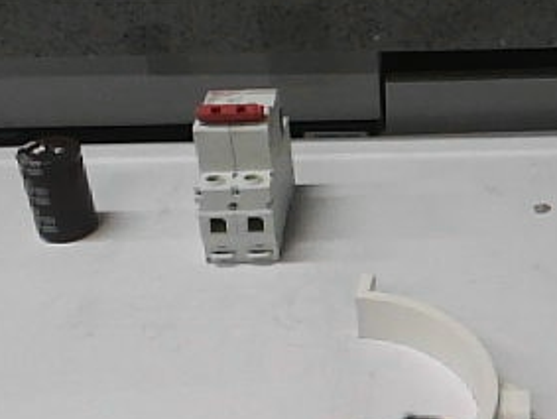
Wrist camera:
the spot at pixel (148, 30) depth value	54.6 centimetres.
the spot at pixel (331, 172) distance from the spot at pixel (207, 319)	14.2 centimetres.
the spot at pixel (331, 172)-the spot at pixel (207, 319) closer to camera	The spot at pixel (207, 319).
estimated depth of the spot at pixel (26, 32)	55.7 centimetres.
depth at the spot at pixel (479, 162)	53.0 centimetres.
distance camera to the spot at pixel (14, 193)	55.4 centimetres.
